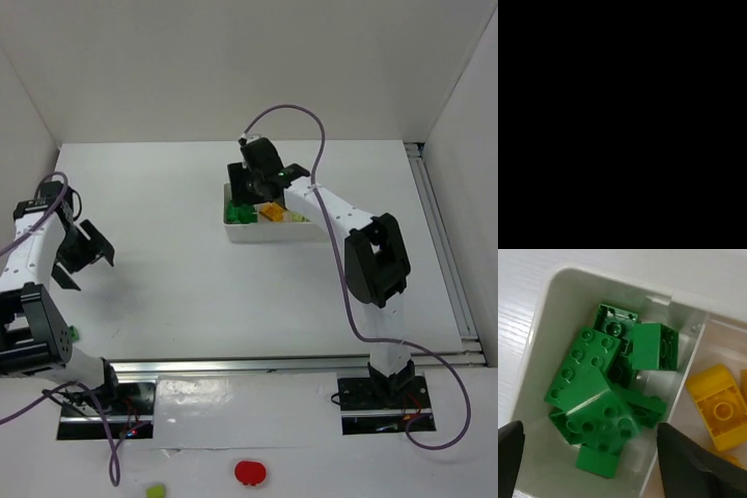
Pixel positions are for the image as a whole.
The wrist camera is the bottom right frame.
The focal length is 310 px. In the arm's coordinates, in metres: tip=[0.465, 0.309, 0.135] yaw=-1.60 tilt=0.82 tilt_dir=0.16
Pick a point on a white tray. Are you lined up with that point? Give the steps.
White tray: at (541, 322)
Where the gripper would land if lowered straight down: (609, 412)
Gap right in the image ≈ -0.034 m
Gap up in the image ≈ 0.056 m
Image right, in the arm's axes = (cos(yaw), sin(yaw)) = (cos(-1.60), sin(-1.60)) = (-0.029, -1.000)
Image up, in the arm's axes = (-sin(yaw), cos(yaw)) = (1.000, -0.029)
Move = gap right × image right + gap up × image up = -0.034 × (-0.029, -1.000) + 0.056 × (1.000, -0.029) = (0.057, 0.032) m
Goal = tip + move = (0.465, 0.309) + (0.057, 0.032) = (0.522, 0.341) m
Distance to move = √(0.057² + 0.032²) = 0.065 m
Lined up (within 0.02 m)? 0.065 ≥ 0.02, so no
